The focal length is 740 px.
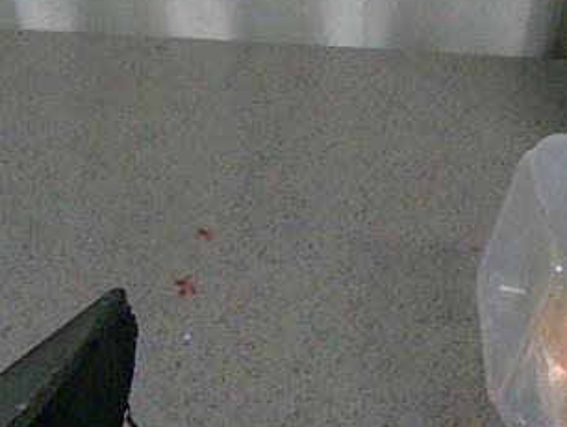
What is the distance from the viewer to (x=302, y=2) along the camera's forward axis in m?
0.691

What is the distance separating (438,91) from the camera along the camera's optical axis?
623mm

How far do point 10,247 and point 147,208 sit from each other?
3.26 inches

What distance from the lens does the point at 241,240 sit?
0.461 m

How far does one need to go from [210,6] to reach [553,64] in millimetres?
330

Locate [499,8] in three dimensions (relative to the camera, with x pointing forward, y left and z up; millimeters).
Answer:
(660, -200, 190)

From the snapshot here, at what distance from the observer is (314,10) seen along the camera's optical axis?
0.694m

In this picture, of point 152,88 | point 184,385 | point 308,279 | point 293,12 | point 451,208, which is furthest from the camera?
point 293,12

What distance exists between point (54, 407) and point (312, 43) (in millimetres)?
658

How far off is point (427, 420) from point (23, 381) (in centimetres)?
29.0

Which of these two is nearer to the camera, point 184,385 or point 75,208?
point 184,385

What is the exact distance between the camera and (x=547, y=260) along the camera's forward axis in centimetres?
25.0

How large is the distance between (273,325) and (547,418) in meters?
0.168

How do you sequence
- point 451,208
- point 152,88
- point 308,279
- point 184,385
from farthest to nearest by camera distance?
point 152,88, point 451,208, point 308,279, point 184,385

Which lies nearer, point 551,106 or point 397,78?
point 551,106

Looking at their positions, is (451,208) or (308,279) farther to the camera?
(451,208)

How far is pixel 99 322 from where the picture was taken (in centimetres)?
9.3

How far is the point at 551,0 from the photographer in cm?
64.6

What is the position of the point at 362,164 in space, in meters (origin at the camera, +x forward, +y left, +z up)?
(0.527, -0.057, 0.035)

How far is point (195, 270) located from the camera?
1.442 feet

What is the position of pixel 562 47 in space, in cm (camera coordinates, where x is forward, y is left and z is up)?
(67.1, -26.5, 15.8)

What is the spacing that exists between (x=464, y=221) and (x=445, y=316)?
0.292 ft

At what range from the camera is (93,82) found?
2.105 feet
